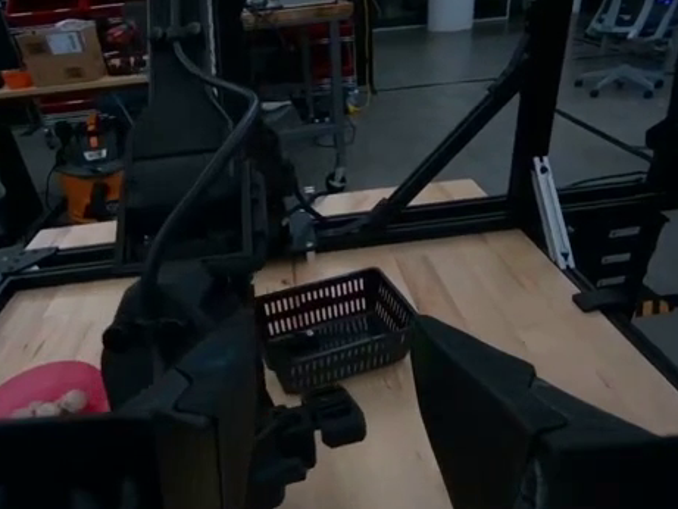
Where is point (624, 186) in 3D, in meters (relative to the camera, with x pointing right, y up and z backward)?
(0.445, 0.107, -0.761)

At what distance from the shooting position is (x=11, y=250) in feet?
7.83

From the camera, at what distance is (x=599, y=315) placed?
0.54m

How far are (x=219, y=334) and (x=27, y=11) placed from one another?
432.7cm

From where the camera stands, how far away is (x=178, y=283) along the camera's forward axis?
21.2 cm

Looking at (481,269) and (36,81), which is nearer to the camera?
(481,269)

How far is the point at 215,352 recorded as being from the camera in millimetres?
79

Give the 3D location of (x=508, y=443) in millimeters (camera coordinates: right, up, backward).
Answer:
(25, -28, -72)

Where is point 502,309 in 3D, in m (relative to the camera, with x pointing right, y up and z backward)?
(0.186, -0.063, -0.552)

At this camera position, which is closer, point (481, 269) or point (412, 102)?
point (481, 269)

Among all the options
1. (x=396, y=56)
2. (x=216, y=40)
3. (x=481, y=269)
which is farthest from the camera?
(x=396, y=56)

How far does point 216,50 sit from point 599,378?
437 millimetres

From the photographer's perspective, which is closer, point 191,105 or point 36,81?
point 191,105

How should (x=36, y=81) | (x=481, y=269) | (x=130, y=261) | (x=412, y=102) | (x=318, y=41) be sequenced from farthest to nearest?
1. (x=412, y=102)
2. (x=318, y=41)
3. (x=36, y=81)
4. (x=481, y=269)
5. (x=130, y=261)

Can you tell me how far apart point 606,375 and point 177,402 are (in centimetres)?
49.5

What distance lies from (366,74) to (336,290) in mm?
3825

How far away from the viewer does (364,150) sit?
3238mm

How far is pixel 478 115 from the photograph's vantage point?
2.018 feet

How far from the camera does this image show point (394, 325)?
50.8cm

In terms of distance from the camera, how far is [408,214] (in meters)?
0.72

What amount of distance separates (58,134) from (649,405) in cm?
282.0

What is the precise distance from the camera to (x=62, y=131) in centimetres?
245.9

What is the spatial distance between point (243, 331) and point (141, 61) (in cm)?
294.1
